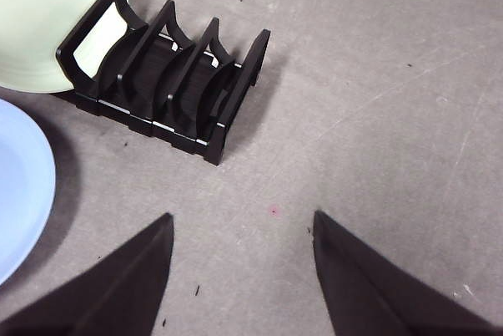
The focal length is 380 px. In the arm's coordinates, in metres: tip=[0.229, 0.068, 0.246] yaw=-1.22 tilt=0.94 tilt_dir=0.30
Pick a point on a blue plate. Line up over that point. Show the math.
Blue plate: at (12, 162)
Going straight down, the gripper lands at: (220, 314)
Gap right in the picture: about -0.195 m
Gap up in the picture: about 0.120 m
Picture right, in the arm's axes = (cos(yaw), sin(yaw)) = (cos(-1.22), sin(-1.22)) = (0.344, -0.939)
Picture up, in the arm's axes = (-sin(yaw), cos(yaw)) = (0.939, 0.344)
Move = gap right * picture right + gap up * picture up = -0.195 * (0.344, -0.939) + 0.120 * (0.939, 0.344) = (0.046, 0.224) m
Goal = tip + move = (0.229, 0.068) + (0.046, 0.224) = (0.275, 0.292) m
Length of the move = sqrt(0.046^2 + 0.224^2) = 0.229 m
Lined up to begin with (within 0.02 m)? 0.229 >= 0.02, so no
